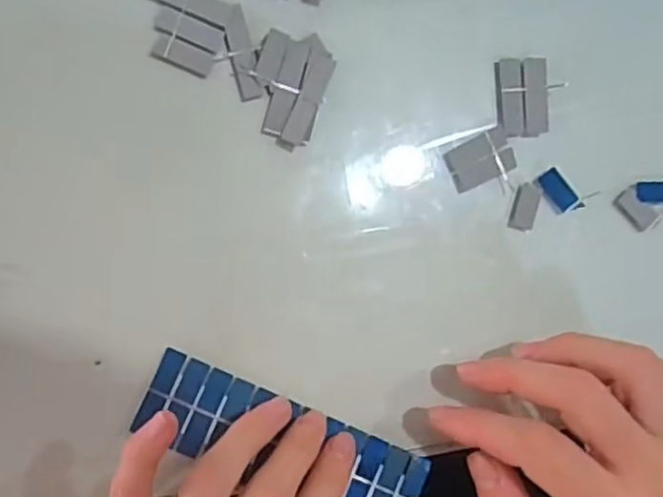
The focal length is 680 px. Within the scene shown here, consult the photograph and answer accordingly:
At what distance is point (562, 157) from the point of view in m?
0.311

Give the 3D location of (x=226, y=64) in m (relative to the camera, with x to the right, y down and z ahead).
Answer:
(-0.045, -0.077, 0.290)

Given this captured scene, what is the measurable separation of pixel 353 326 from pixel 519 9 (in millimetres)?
156

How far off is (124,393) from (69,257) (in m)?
0.062

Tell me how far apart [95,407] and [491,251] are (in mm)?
185

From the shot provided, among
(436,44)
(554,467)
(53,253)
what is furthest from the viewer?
(436,44)

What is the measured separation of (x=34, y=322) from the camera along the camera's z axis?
0.273 meters

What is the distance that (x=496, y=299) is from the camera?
309 mm

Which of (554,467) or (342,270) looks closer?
(554,467)

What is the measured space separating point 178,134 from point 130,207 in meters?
0.037

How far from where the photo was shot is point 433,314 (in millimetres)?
303

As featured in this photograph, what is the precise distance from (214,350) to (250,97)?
108 millimetres

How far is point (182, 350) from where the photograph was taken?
11.00 inches

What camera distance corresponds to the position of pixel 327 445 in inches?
10.91

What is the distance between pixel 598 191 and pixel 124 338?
21.8 cm

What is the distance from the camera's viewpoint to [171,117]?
0.288 m

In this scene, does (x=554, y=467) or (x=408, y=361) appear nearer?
(x=554, y=467)

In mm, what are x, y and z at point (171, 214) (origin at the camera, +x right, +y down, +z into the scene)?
(-69, -14, 286)

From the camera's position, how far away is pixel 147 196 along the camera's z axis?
0.285m

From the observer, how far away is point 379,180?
301 mm

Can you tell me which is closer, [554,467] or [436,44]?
[554,467]

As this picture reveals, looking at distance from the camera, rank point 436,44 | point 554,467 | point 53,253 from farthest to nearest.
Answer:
point 436,44 → point 53,253 → point 554,467

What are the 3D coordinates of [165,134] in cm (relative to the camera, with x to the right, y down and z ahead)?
(-7.1, -4.8, 28.8)
